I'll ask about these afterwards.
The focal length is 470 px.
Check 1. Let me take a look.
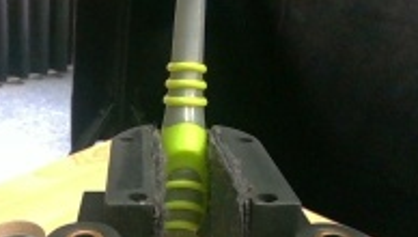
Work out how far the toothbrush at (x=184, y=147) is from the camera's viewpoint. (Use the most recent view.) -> About 0.1 meters.
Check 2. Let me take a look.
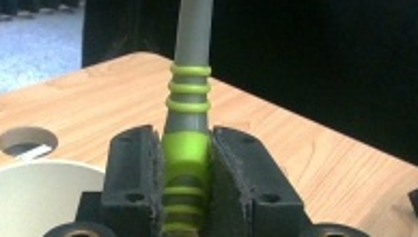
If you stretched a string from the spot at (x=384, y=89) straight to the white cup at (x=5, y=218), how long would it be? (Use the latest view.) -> About 1.2 meters.
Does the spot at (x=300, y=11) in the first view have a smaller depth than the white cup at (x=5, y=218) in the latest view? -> Nope.
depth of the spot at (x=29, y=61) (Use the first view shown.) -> About 2.4 meters.
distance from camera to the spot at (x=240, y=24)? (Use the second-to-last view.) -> About 1.4 meters.
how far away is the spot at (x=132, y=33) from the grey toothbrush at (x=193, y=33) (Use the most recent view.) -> About 1.3 meters.
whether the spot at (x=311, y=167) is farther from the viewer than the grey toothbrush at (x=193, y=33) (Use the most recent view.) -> Yep.
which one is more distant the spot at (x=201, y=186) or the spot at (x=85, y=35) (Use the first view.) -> The spot at (x=85, y=35).
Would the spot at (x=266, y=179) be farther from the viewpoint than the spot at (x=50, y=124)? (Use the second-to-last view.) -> Nope.
